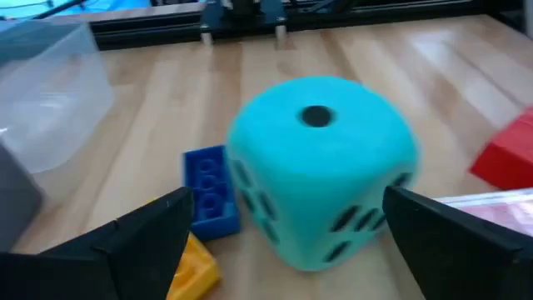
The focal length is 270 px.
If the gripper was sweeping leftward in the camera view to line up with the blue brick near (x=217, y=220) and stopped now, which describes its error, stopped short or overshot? Stopped short
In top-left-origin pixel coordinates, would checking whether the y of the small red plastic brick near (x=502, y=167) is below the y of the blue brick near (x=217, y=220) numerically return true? Yes
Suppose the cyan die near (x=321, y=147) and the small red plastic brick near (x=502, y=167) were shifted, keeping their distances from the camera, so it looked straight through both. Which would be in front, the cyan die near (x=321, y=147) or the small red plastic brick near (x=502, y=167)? The cyan die
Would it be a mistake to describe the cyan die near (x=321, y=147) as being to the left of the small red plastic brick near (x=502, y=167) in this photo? No
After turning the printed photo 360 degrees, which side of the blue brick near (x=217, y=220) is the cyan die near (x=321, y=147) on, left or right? Right
